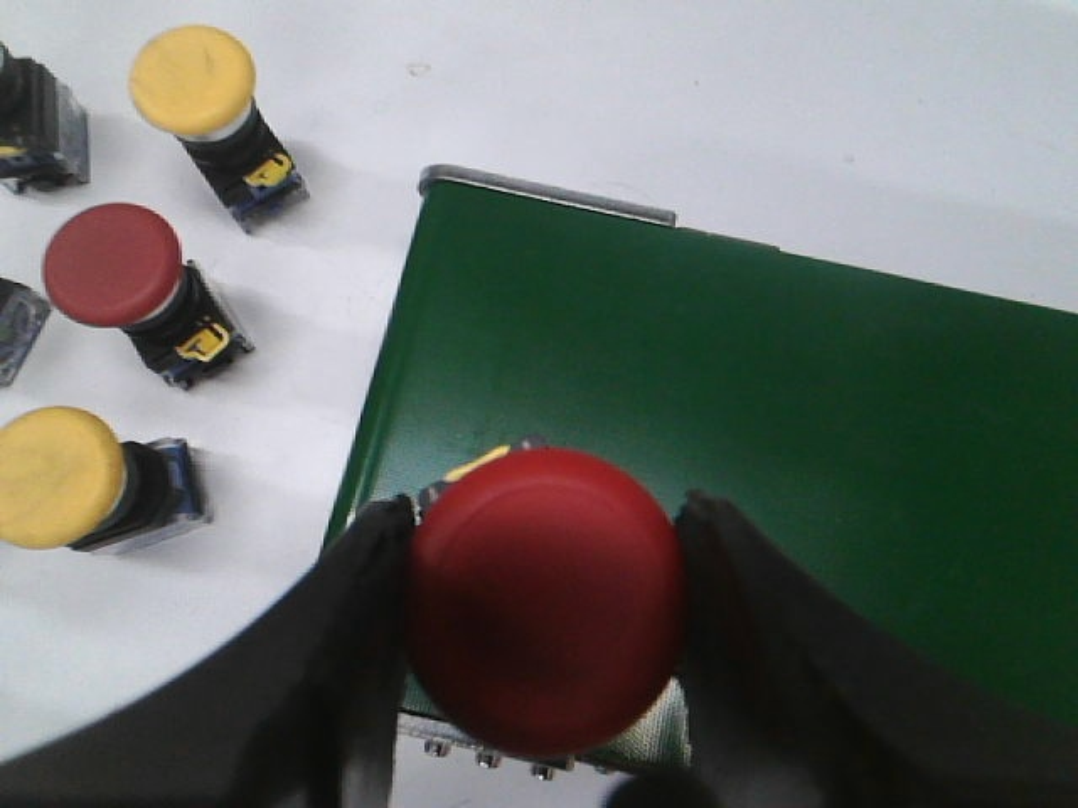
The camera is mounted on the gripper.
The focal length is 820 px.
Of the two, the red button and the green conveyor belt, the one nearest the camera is the red button.
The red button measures 36 mm across.
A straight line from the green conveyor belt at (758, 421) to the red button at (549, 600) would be 148 mm long.
